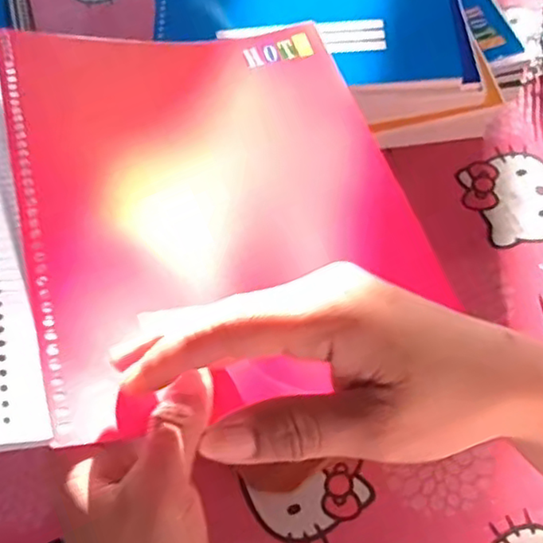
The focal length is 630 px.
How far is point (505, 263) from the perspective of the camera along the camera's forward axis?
1.493ft

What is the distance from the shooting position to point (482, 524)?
381 millimetres

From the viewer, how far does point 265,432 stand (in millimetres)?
199

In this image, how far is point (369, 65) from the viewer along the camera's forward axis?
40.1 cm

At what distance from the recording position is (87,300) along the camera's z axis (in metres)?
0.267

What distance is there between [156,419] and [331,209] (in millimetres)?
155

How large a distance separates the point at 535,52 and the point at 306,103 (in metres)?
0.264

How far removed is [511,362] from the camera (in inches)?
8.48

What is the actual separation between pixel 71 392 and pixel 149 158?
0.465 feet

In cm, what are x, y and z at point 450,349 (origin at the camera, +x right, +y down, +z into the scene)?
(5.9, 2.6, 20.7)

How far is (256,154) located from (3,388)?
18.7 centimetres

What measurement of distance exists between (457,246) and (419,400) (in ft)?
0.931

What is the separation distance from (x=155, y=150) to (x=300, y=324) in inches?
7.03

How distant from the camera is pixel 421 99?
15.75 inches

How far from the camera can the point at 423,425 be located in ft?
0.674

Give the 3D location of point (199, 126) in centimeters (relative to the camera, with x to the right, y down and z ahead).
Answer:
(-4.1, -8.2, 35.9)

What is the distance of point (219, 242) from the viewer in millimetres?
317

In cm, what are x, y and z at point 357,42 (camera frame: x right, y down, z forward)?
(5.6, -14.9, 40.9)
